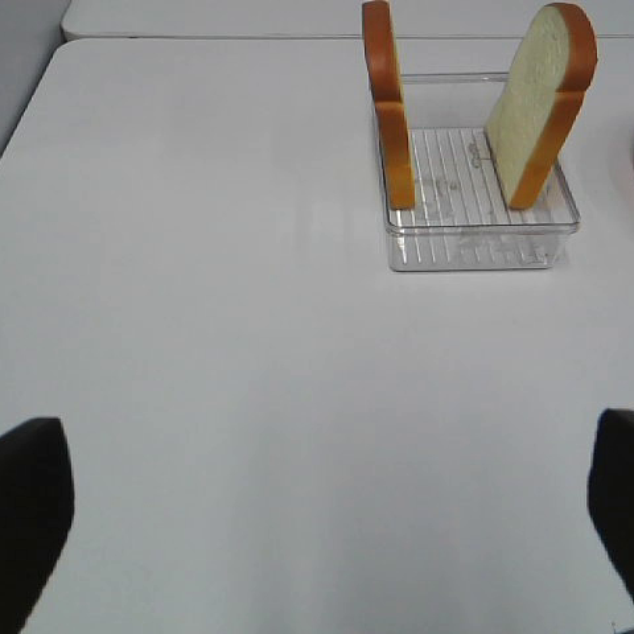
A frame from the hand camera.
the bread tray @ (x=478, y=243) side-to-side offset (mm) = right: 108
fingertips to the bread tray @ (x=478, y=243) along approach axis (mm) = 333
